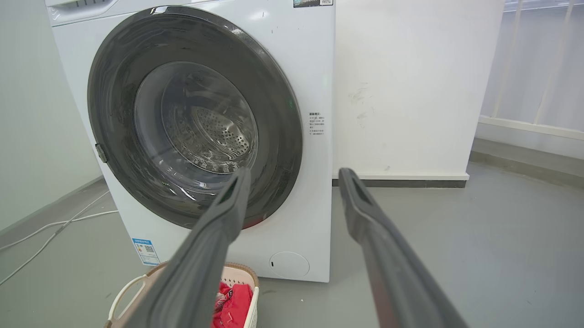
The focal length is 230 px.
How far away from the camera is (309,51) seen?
40.4 cm

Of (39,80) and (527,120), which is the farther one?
(527,120)

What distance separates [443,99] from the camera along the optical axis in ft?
3.11

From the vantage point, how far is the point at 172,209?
559mm

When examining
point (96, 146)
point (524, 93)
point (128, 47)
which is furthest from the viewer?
point (524, 93)

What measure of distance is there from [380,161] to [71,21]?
3.749 ft

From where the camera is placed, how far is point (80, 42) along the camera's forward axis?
0.46 meters

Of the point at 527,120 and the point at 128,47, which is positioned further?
the point at 527,120

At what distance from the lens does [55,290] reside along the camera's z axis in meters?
0.69

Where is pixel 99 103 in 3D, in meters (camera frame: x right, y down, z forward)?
(-0.414, -0.122, 0.477)

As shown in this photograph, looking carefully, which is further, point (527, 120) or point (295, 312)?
point (527, 120)

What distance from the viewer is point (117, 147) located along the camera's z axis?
522mm

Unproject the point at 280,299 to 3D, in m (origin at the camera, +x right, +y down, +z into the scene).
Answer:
(-0.028, 0.403, 0.636)

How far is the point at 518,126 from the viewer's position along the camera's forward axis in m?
1.24

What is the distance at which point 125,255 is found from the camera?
0.82 metres

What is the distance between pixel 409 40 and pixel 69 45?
41.75 inches

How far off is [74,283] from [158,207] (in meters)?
0.52

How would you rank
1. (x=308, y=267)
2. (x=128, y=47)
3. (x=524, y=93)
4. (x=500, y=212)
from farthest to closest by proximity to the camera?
(x=524, y=93) > (x=500, y=212) > (x=308, y=267) > (x=128, y=47)

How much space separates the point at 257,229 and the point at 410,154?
0.83m

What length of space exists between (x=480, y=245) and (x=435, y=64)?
706 millimetres

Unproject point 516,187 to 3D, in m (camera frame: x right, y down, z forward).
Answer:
(1.104, 0.137, 1.056)

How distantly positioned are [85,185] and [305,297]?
4.419 feet

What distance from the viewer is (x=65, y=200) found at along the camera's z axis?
1.12 metres
